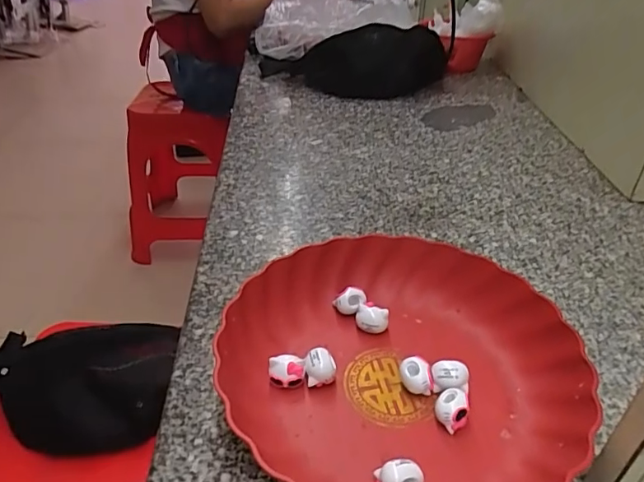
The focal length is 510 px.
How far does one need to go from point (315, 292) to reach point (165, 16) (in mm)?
1274

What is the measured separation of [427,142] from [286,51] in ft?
1.08

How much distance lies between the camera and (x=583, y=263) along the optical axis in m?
0.51

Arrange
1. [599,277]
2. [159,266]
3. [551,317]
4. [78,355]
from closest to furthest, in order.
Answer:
[551,317], [599,277], [78,355], [159,266]

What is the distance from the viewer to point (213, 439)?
333mm

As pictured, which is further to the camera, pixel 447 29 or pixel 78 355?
pixel 447 29

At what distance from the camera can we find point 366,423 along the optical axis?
34.3 centimetres

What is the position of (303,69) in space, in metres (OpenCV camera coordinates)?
(-0.035, -0.329, 0.976)

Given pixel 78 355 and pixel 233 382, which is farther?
pixel 78 355

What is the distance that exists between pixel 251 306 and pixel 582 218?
410 millimetres

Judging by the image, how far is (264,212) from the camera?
569mm

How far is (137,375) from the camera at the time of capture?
0.65 metres

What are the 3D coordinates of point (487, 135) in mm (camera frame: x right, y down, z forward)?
(252, -161, 777)

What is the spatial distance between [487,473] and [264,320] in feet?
0.60

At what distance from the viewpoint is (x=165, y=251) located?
71.84 inches

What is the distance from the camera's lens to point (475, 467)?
0.32 metres

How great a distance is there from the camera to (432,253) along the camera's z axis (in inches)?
17.24

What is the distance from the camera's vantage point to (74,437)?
1.949 ft

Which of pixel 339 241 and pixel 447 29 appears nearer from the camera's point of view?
pixel 339 241

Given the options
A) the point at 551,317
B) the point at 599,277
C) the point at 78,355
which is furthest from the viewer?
the point at 78,355

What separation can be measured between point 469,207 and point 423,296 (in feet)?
0.63

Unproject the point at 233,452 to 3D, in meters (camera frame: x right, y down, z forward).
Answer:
(-0.057, 0.135, 0.326)

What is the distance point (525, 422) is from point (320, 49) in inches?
30.43
